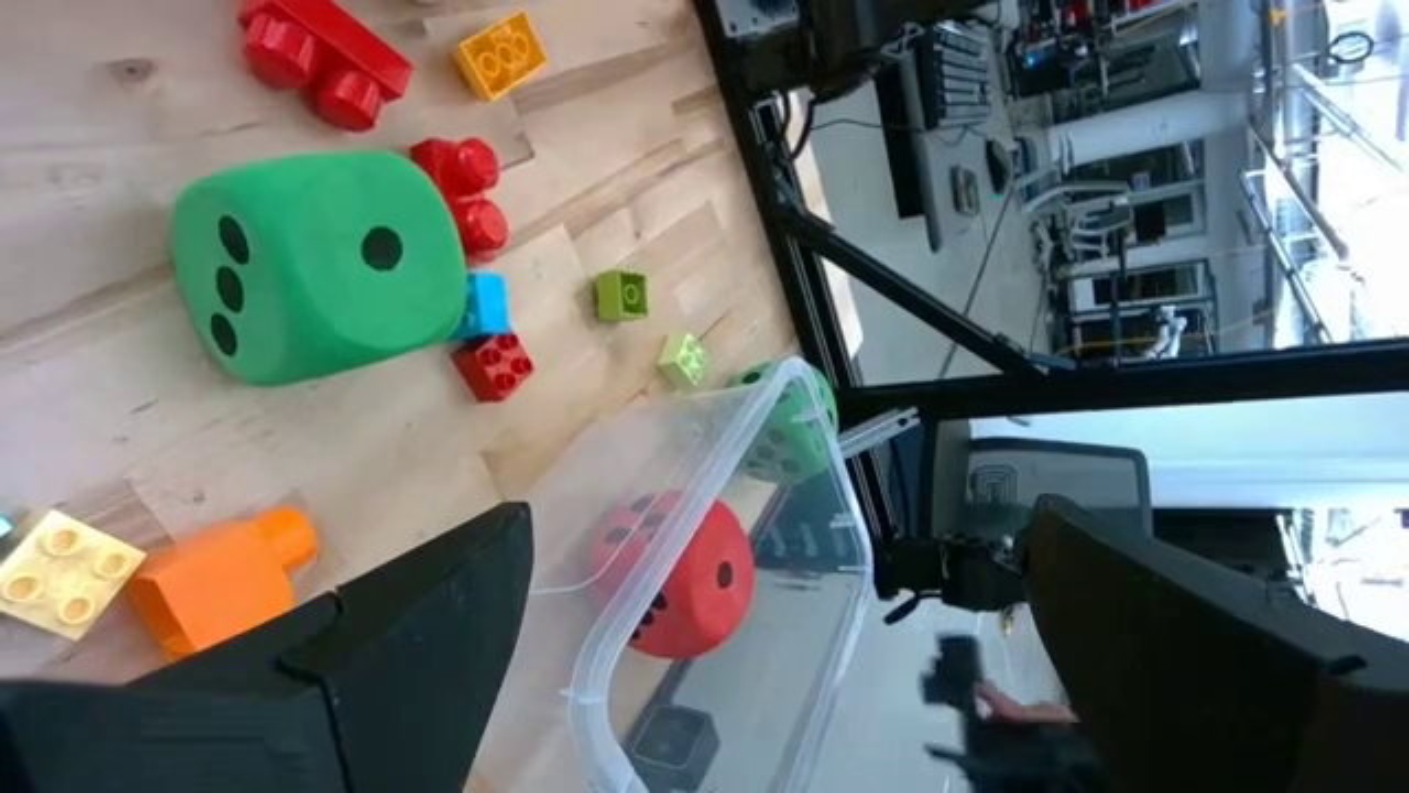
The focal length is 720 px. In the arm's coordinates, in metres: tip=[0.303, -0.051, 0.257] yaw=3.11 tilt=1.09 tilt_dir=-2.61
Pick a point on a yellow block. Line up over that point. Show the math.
Yellow block: at (71, 565)
Where the gripper would land: (95, 514)
Gap right in the picture: about -0.011 m
Gap up in the picture: about -0.016 m
Picture right, in the arm's axes = (cos(yaw), sin(yaw)) = (cos(3.11), sin(3.11)) = (-1.000, 0.032)
Picture up, in the arm's axes = (-sin(yaw), cos(yaw)) = (-0.032, -1.000)
Move = gap right * picture right + gap up * picture up = -0.011 * (-1.000, 0.032) + (-0.016) * (-0.032, -1.000) = (0.012, 0.016) m
New position = tip + move = (0.303, -0.051) + (0.012, 0.016) = (0.315, -0.035) m
Length of the move = sqrt(0.012^2 + 0.016^2) = 0.02000 m
Lined up before moving (within 0.02 m)? 0.02000 >= 0.02, so no
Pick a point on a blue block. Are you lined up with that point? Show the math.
Blue block: at (487, 289)
Where the gripper would land: (95, 514)
Gap right in the picture: about 0.143 m
Gap up in the picture: about 0.115 m
Picture right, in the arm's axes = (cos(yaw), sin(yaw)) = (cos(3.11), sin(3.11)) = (-1.000, 0.032)
Picture up, in the arm's axes = (-sin(yaw), cos(yaw)) = (-0.032, -1.000)
Move = gap right * picture right + gap up * picture up = 0.143 * (-1.000, 0.032) + 0.115 * (-0.032, -1.000) = (-0.147, -0.110) m
New position = tip + move = (0.303, -0.051) + (-0.147, -0.110) = (0.156, -0.161) m
Length of the move = sqrt((-0.147)^2 + (-0.110)^2) = 0.184 m
Lined up (within 0.02 m)? 0.184 >= 0.02, so no
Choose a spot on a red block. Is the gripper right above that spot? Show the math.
Red block: at (492, 360)
Where the gripper would land: (95, 514)
Gap right in the picture: about 0.157 m
Gap up in the picture: about 0.080 m
Picture right, in the arm's axes = (cos(yaw), sin(yaw)) = (cos(3.11), sin(3.11)) = (-1.000, 0.032)
Picture up, in the arm's axes = (-sin(yaw), cos(yaw)) = (-0.032, -1.000)
Move = gap right * picture right + gap up * picture up = 0.157 * (-1.000, 0.032) + 0.080 * (-0.032, -1.000) = (-0.160, -0.075) m
New position = tip + move = (0.303, -0.051) + (-0.160, -0.075) = (0.143, -0.126) m
Length of the move = sqrt((-0.160)^2 + (-0.075)^2) = 0.177 m
Lined up (within 0.02 m)? 0.177 >= 0.02, so no
